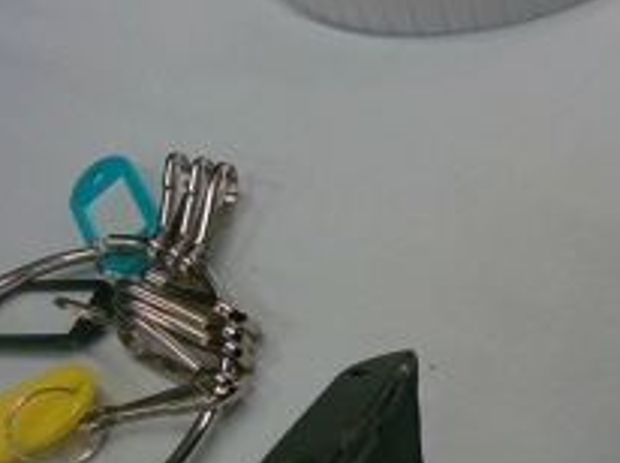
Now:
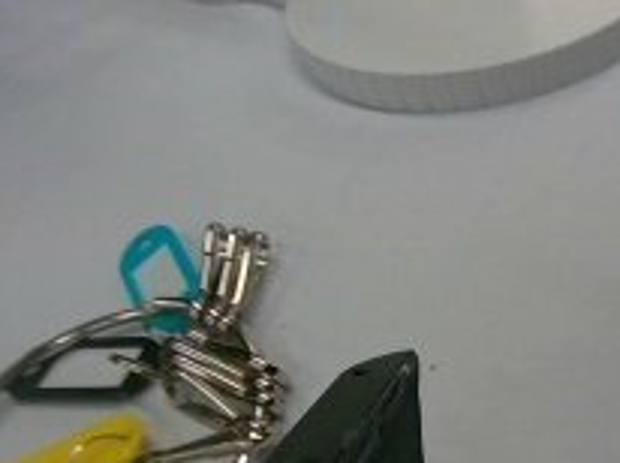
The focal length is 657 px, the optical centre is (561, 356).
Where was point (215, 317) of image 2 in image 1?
[175, 257]
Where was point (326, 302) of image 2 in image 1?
[301, 243]
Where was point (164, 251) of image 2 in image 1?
[119, 184]
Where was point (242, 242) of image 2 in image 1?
[207, 174]
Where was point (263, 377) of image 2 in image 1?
[230, 325]
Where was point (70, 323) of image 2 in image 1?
[14, 264]
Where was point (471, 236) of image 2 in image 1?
[462, 172]
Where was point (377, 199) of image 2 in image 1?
[358, 130]
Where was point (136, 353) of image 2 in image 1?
[88, 297]
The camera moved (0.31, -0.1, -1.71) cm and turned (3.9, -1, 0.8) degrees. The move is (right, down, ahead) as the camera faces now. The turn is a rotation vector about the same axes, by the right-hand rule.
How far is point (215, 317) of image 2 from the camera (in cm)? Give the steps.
Same point in image 1: (175, 257)
Lens distortion: small
Without the rotation = (175, 257) rotated by (-3.9, 1, -0.8) degrees = (192, 308)
Parallax in x = 192 − 215 = -23 px
Pixels from centre = 192 − 561 = -369 px
Depth = (focal length × move right − pixels from centre × move ahead) ÷ parallax = (657 × 0.31 − (-369) × (-1.71)) ÷ (-23) = (203.67 − 630.99) ÷ (-23) = -427.32 ÷ (-23) = 18.6 cm
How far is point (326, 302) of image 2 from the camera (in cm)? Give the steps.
Same point in image 1: (301, 243)
Lens distortion: small
Without the rotation = (301, 243) rotated by (-3.9, 1, -0.8) degrees = (315, 293)
Parallax in x = 315 − 326 = -11 px
Pixels from centre = 315 − 561 = -246 px
Depth = (focal length × move right − pixels from centre × move ahead) ÷ parallax = (657 × 0.31 − (-246) × (-1.71)) ÷ (-11) = (203.67 − 420.66) ÷ (-11) = -216.99 ÷ (-11) = 19.7 cm
